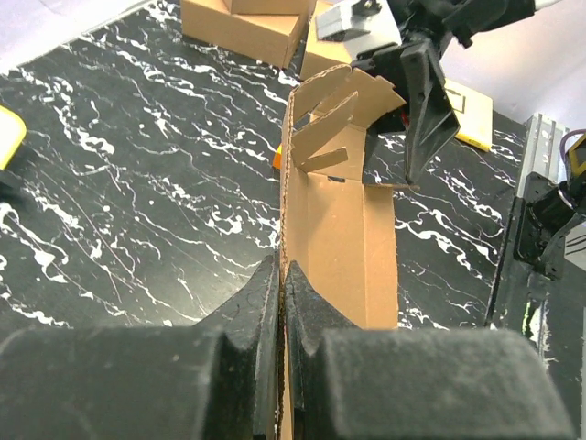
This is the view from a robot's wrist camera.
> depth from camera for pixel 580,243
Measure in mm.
548 mm
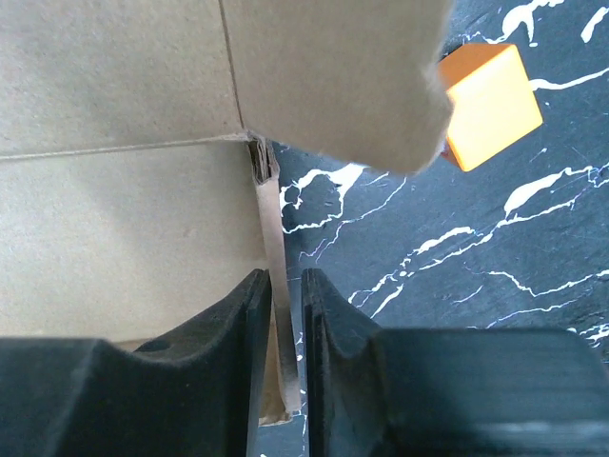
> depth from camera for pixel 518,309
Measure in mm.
193 mm
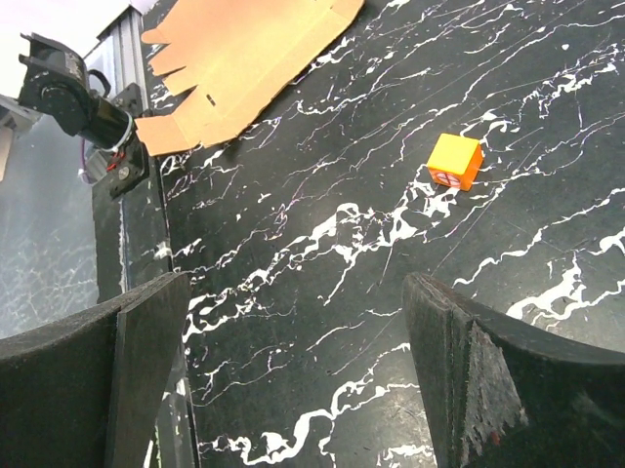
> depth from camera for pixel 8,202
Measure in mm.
702 mm
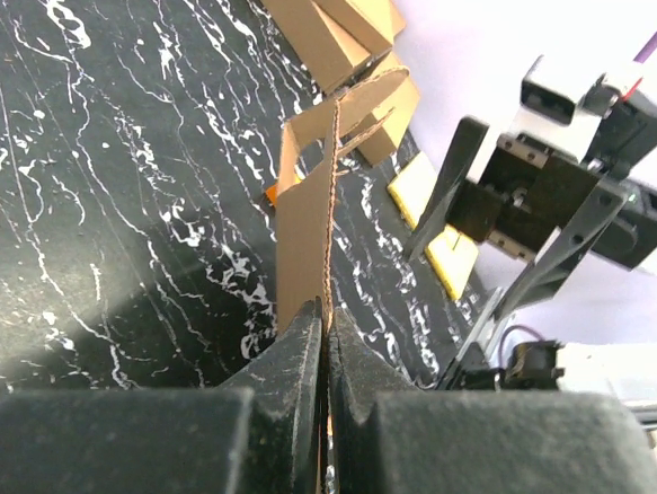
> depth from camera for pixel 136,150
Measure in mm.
381 mm
